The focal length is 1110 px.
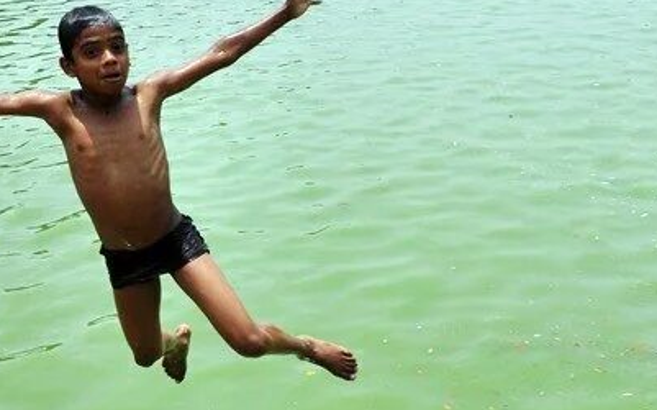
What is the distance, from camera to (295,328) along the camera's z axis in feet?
25.0

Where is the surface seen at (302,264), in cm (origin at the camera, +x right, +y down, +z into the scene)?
(-19, 46, 857)

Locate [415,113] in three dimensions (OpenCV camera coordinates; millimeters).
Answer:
(955, -981, 12185)

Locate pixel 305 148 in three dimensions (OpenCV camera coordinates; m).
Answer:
(-0.21, -0.55, 11.29)

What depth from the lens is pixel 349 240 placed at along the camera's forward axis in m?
8.96

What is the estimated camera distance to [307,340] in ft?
17.0

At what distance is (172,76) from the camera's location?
5314 mm

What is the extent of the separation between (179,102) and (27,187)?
2.80 metres

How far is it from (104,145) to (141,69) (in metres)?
9.58

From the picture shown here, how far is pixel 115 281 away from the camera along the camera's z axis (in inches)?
212

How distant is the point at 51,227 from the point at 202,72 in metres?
4.95

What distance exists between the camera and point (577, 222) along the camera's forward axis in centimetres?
884

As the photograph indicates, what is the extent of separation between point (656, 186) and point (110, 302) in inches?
184

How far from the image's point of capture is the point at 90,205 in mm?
5278

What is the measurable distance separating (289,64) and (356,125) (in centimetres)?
317

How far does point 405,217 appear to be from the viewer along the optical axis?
9.32 m

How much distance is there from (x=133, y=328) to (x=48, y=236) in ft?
14.1

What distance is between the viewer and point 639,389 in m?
6.32
